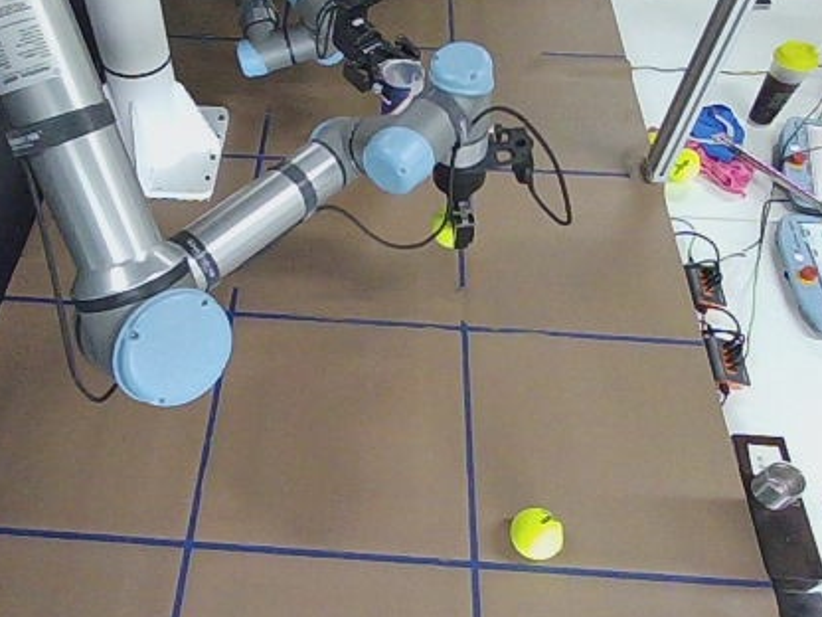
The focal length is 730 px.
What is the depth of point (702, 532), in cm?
103.4
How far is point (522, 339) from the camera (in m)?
1.23
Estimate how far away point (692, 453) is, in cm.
110.4
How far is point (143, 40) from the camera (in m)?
1.22
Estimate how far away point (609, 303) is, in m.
1.27
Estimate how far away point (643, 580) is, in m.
1.00
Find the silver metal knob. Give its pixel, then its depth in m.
(779, 485), 1.087 m
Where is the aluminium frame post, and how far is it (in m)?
(666, 147), 1.363 m
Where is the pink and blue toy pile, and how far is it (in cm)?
(718, 131), 167.1 cm
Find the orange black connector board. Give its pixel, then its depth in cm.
(724, 339), 129.7 cm
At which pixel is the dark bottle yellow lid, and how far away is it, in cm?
(791, 60), 155.9 cm
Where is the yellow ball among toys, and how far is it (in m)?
(688, 165), 1.545 m
